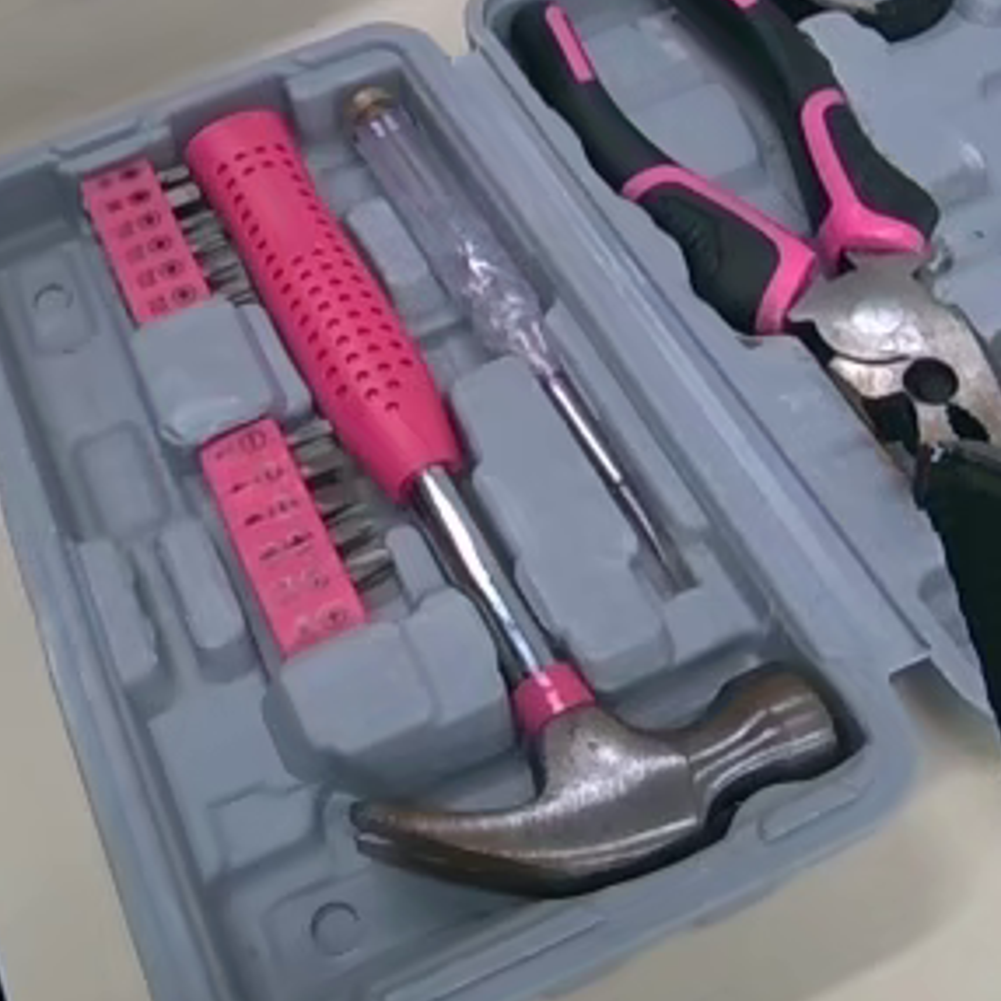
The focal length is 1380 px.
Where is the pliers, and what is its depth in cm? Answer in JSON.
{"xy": [848, 292], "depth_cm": 25.6}
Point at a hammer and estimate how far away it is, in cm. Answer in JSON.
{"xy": [631, 799], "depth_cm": 20.7}
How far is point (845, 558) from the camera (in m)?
0.225
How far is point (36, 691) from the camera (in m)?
0.253
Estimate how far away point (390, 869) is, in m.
0.217
